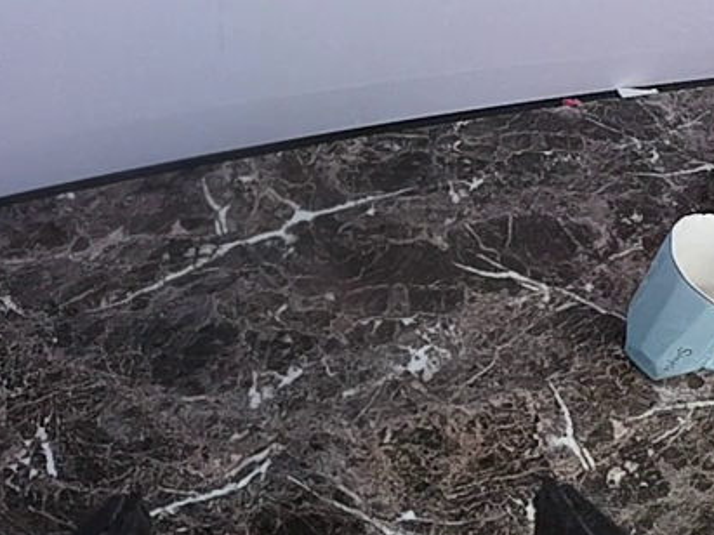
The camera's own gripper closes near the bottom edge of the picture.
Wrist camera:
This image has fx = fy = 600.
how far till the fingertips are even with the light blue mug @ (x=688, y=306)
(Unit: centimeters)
20.7 cm.

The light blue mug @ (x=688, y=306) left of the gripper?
No.

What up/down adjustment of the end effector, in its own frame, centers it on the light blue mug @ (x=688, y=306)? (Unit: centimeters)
9.8 cm down.

